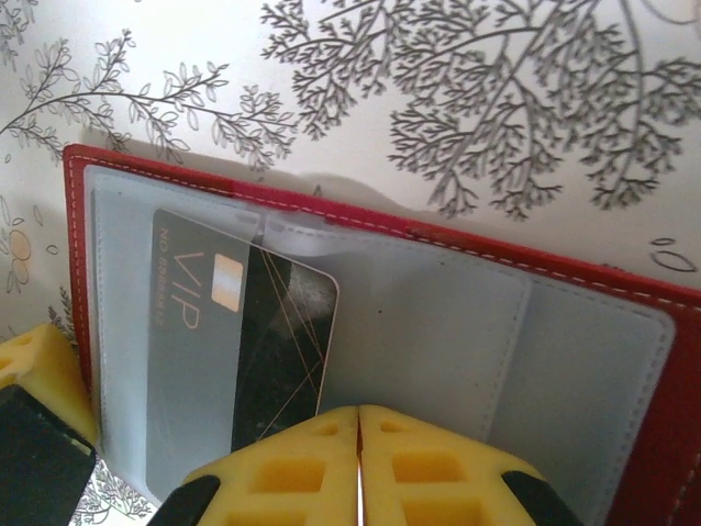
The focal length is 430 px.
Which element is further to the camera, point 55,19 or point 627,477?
point 55,19

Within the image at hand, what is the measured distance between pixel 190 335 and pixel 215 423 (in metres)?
0.03

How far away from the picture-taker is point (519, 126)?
7.3cm

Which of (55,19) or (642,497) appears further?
(55,19)

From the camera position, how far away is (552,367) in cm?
7.6

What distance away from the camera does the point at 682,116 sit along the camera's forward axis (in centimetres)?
6.3

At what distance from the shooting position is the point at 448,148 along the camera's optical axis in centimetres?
7.9

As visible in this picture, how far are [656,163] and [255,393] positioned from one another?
0.312 feet

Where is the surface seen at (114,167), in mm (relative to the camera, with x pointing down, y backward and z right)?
(-26, -117, -64)

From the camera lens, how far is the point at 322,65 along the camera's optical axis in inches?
3.41

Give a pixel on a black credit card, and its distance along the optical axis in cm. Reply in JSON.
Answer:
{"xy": [241, 340], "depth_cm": 10.5}

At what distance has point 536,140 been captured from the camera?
72 millimetres

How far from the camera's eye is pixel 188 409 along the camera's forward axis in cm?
11.9

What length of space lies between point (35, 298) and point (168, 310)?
7.5cm

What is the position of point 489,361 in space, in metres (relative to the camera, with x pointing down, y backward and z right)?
(0.019, -0.081, 0.026)

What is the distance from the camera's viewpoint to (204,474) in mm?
64

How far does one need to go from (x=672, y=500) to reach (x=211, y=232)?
10.5cm
